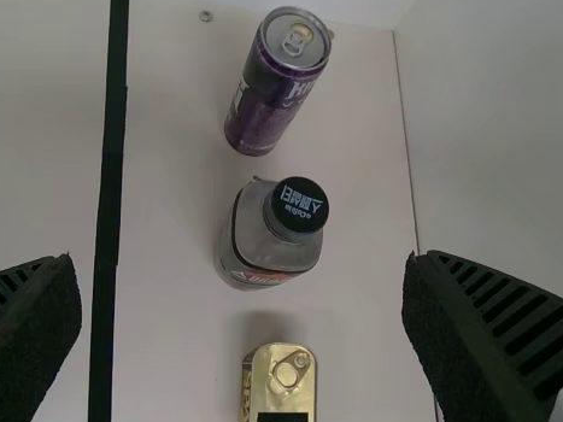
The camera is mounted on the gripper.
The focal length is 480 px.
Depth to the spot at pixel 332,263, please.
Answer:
Roughly 0.471 m from the viewpoint.
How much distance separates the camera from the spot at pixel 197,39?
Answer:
Approximately 0.505 m.
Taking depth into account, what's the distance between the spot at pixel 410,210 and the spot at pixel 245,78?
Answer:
About 0.236 m, straight-line.
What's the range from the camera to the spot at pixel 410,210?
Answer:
The camera is 0.515 m from the spot at pixel 410,210.
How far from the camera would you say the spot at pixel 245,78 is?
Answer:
The depth is 0.388 m.
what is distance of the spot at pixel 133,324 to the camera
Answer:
Close to 0.402 m.
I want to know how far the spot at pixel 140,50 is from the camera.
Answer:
Its depth is about 0.483 m.
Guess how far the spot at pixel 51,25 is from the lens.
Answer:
Somewhere near 0.465 m.
